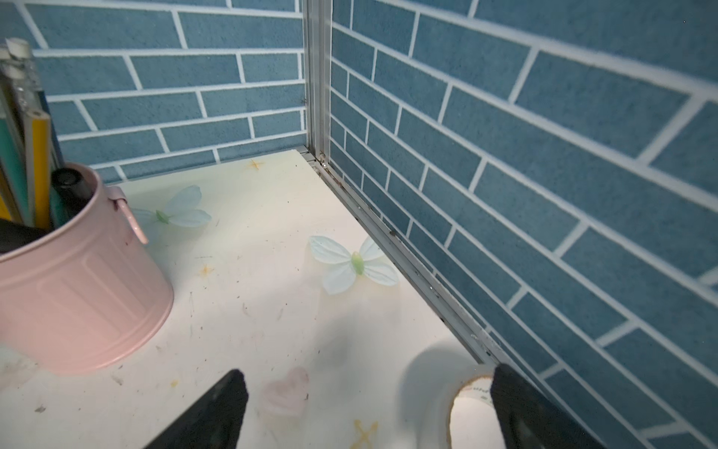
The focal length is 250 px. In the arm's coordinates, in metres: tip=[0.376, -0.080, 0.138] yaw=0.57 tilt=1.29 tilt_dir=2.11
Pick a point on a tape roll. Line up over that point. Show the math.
Tape roll: at (447, 396)
Spot straight below the gripper: (345, 446)
Gap right in the picture ≈ 0.069 m
Gap up in the picture ≈ 0.022 m
Picture right, in the arm's axes = (cos(yaw), sin(yaw)) = (cos(0.57), sin(0.57)) = (0.842, 0.540)
Picture up, in the arm's axes = (-sin(yaw), cos(yaw)) = (-0.540, 0.842)
Move = gap right × picture right + gap up × picture up = 0.069 × (0.842, 0.540) + 0.022 × (-0.540, 0.842) = (0.046, 0.056) m
Target = tip + move = (0.376, -0.080) + (0.046, 0.056) = (0.422, -0.024) m
Length of the move = √(0.046² + 0.056²) = 0.072 m
Lined up before the move (within 0.02 m)? 0.072 ≥ 0.02, so no
